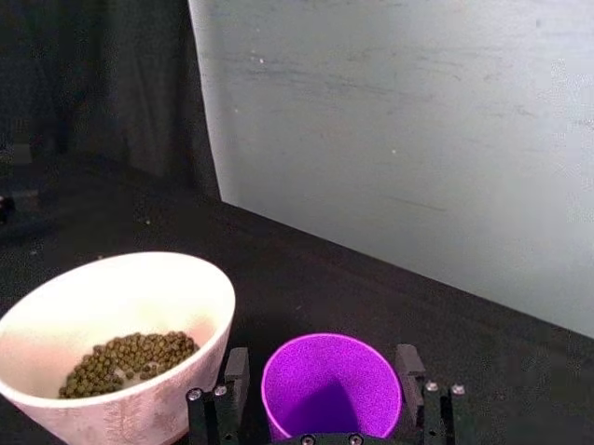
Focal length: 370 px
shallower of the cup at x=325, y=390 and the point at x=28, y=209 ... The cup at x=325, y=390
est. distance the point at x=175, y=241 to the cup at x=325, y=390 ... 0.305 m
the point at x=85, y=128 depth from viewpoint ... 0.812 m
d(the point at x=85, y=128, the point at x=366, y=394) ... 0.857 m
